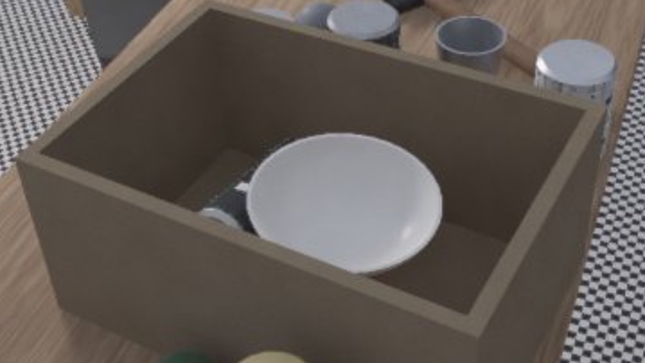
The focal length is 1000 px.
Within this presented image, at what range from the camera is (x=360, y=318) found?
0.66m

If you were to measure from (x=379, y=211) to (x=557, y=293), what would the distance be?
6.34 inches

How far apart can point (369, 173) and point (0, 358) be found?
341mm

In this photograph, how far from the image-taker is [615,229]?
2056 millimetres

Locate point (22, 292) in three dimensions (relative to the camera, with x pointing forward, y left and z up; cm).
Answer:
(89.3, 26.6, -9.8)

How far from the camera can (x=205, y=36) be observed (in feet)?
3.04

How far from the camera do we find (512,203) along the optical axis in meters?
0.88

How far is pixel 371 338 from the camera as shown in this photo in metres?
0.67

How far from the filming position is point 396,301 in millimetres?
640

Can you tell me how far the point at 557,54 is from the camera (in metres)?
0.94

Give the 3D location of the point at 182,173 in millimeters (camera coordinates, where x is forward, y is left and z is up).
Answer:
(964, 135, 8)

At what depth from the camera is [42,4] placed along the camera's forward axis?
283.5 cm

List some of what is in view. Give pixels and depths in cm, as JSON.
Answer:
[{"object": "bowl", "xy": [345, 202], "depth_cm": 81.1}]

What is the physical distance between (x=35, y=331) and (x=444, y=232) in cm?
37.0
